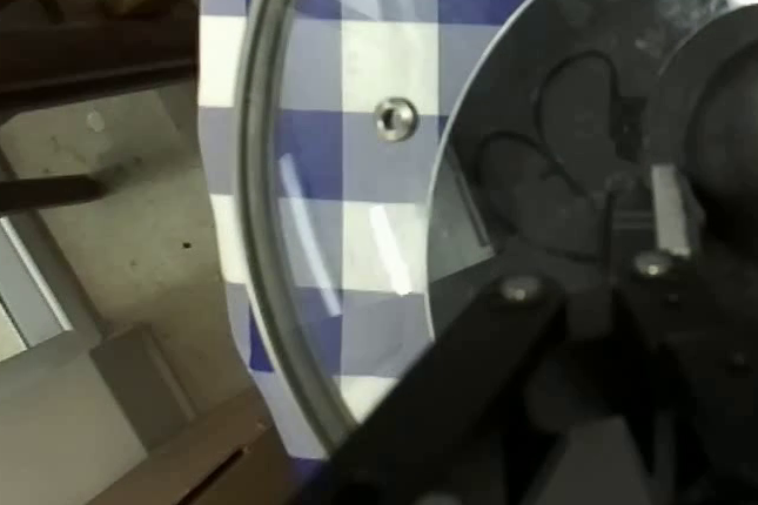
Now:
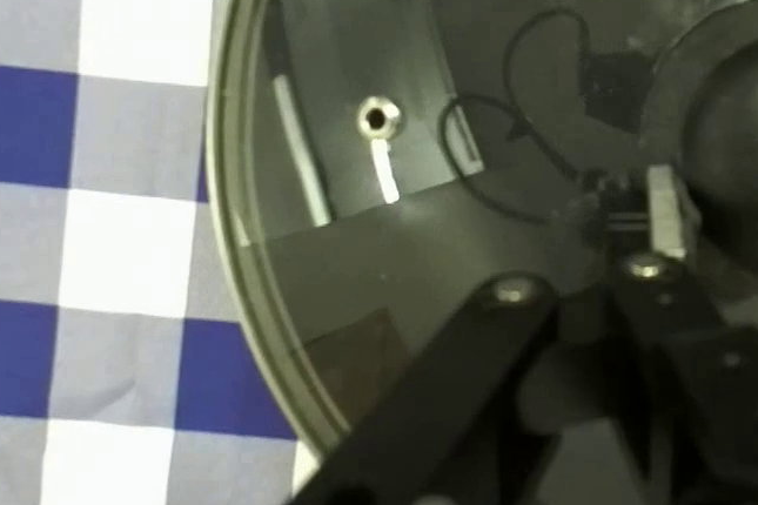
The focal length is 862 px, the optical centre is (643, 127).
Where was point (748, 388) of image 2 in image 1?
on the gripper
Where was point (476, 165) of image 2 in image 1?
hidden
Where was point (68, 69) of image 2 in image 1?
[336, 108]
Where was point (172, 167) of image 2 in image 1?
hidden
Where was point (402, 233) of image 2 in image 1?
hidden
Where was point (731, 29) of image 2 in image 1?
moved
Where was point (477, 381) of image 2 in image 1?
on the gripper
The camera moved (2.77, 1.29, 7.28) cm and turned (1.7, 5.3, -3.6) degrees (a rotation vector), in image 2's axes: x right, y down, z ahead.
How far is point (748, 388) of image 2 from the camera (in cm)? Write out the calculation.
In image 1: it moves with the camera, so can't triangulate
Depth by eye: about 9.4 cm
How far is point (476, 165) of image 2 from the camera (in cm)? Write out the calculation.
In image 1: hidden, so can't triangulate
Depth by eye: about 21.6 cm
